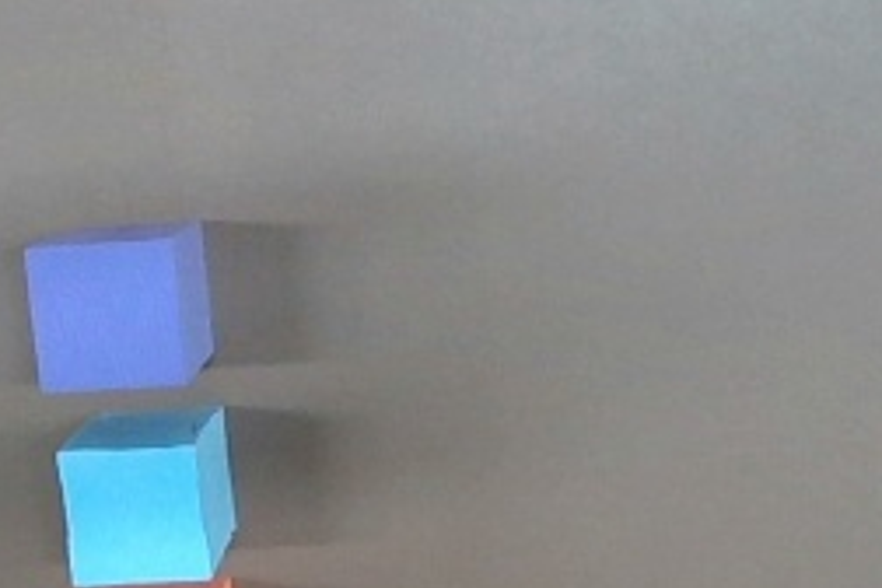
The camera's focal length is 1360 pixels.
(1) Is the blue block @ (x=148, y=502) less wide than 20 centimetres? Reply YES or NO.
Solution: YES
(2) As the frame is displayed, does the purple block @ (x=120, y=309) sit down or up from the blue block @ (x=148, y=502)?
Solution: Up
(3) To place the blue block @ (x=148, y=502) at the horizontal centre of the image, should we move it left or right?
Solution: Right
